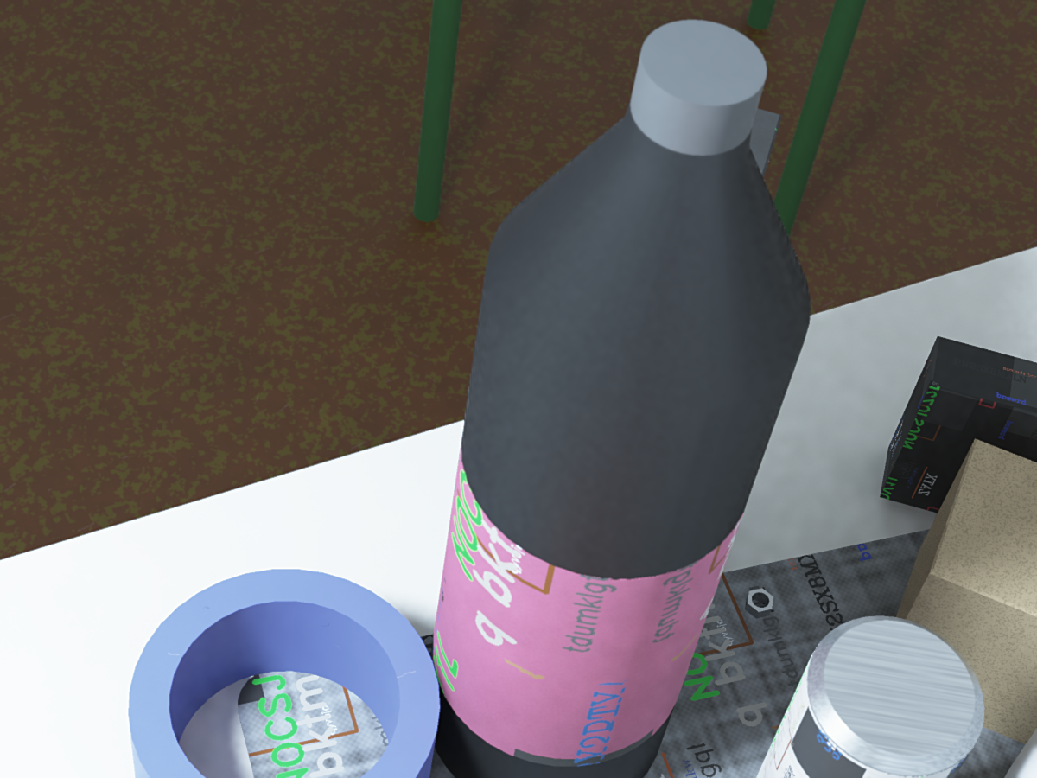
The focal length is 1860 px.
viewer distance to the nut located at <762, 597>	717mm
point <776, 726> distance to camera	685mm
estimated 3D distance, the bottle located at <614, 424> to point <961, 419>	273mm
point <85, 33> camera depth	2131mm
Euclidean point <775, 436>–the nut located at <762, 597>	82mm
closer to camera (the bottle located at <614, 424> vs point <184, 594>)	the bottle located at <614, 424>
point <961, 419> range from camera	709mm
